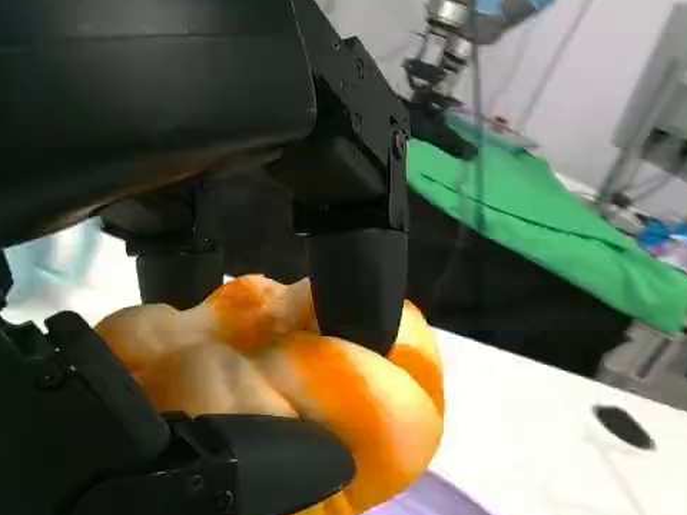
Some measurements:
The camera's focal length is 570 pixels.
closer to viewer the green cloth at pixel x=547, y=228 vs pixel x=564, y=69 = The green cloth at pixel x=547, y=228
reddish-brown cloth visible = No
